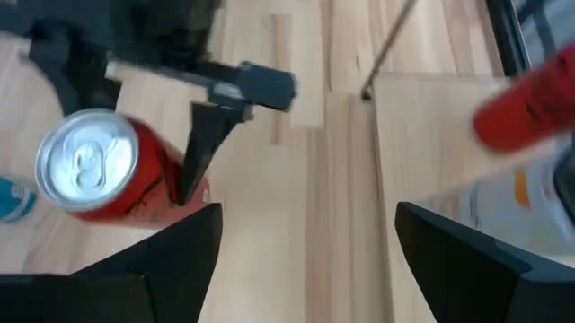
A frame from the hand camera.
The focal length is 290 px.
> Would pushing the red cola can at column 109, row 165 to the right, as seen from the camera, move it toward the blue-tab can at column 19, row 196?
no
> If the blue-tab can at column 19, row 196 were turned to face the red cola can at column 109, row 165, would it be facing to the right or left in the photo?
right
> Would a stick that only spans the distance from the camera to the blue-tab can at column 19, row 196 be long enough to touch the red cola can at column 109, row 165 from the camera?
yes
